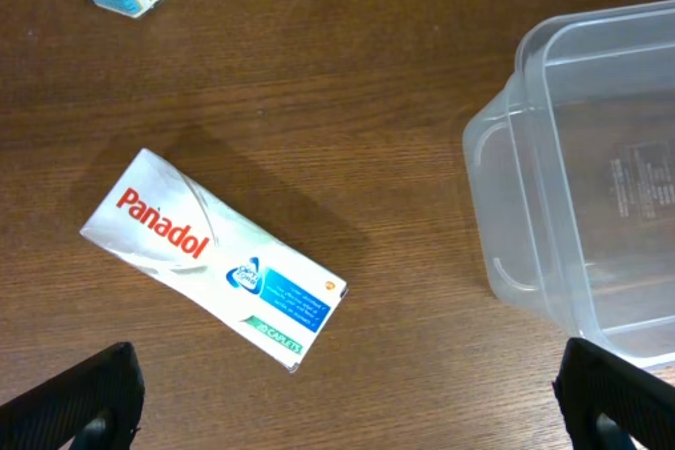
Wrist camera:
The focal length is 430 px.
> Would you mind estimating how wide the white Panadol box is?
Approximately 4.6 centimetres
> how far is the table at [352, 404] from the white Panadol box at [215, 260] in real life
Approximately 10.8 centimetres
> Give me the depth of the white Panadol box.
Approximately 20.3 centimetres
